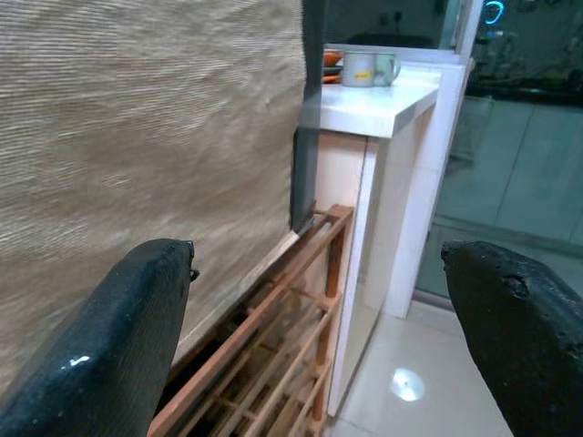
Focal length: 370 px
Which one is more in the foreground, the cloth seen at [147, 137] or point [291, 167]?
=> cloth seen at [147, 137]
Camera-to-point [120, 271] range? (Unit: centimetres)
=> 7.2
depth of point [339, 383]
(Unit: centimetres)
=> 80.1
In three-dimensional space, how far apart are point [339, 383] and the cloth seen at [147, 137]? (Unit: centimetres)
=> 75.3
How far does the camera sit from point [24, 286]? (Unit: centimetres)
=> 16.6
